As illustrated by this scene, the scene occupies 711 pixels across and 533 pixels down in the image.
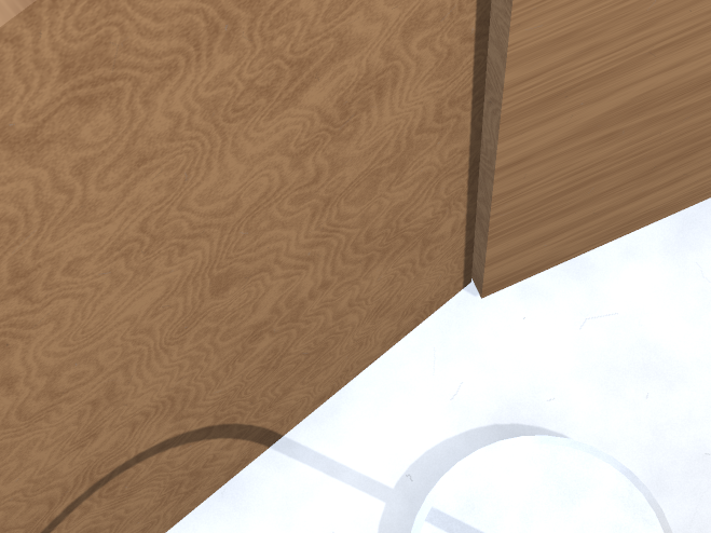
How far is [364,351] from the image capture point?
2.248ft

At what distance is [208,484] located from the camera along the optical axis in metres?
0.687

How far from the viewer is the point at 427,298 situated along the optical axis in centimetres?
68.9

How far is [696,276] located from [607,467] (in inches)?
4.71

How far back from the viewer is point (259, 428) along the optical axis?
2.174 ft

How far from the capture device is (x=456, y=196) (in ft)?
1.852

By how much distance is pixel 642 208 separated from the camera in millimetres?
690

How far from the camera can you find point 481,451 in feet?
2.277

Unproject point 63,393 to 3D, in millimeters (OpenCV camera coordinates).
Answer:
(-92, 40, 424)

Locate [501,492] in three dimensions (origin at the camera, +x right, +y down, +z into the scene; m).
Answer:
(0.074, 0.115, 0.685)

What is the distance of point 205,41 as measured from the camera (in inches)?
11.86

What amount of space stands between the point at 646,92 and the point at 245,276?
0.175 metres

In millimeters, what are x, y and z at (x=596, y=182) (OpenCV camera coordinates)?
(109, -38, 605)

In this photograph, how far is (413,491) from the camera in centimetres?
70.6

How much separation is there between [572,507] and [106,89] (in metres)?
0.455
